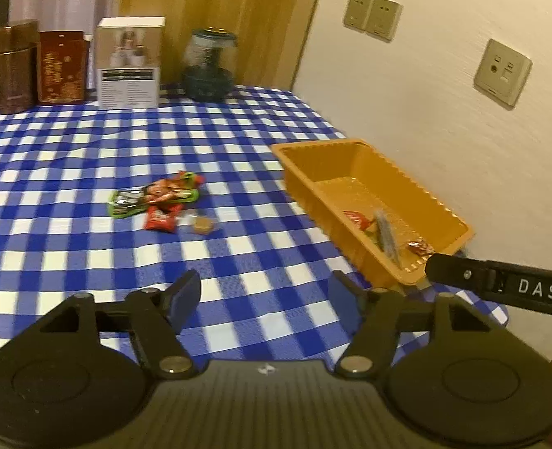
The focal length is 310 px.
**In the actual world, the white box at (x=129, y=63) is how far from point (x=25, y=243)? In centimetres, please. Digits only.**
40.6

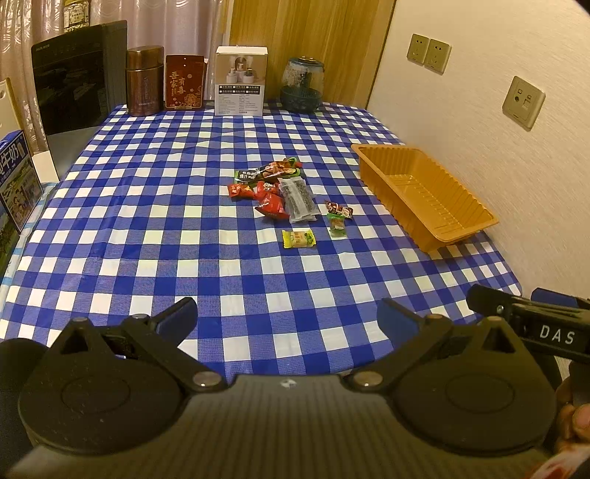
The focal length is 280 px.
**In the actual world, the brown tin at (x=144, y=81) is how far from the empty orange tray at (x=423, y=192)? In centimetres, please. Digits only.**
74.7

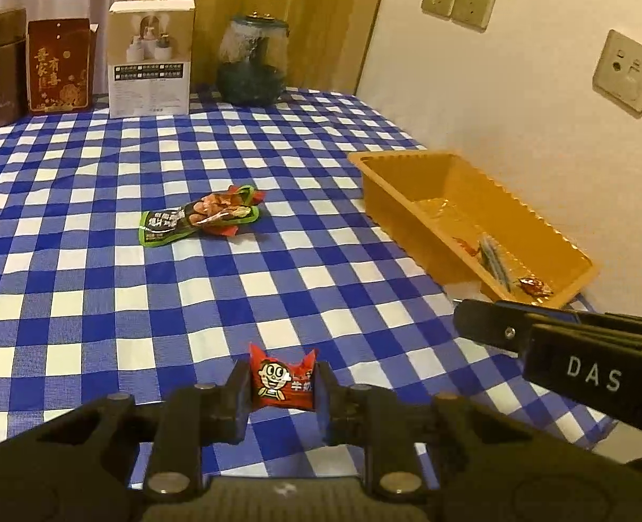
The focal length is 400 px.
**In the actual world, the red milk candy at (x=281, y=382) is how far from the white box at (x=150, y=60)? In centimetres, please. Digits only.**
56.3

